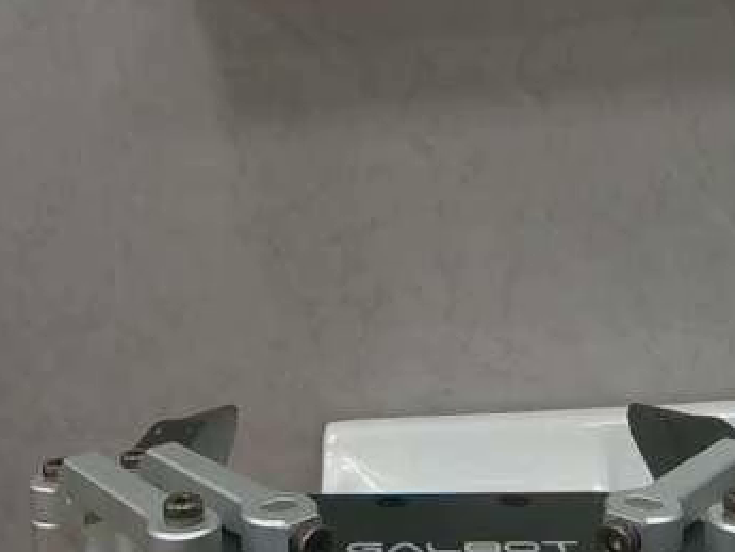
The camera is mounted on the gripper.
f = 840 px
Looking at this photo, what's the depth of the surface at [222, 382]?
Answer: Roughly 26.5 in.
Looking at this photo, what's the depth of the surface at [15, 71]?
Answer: Roughly 24.4 in.
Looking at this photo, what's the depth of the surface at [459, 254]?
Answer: Roughly 25.0 in.
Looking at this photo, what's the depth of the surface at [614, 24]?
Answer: Roughly 23.0 in.
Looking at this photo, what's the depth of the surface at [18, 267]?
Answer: Roughly 26.0 in.
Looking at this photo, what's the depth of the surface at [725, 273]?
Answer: Roughly 24.7 in.
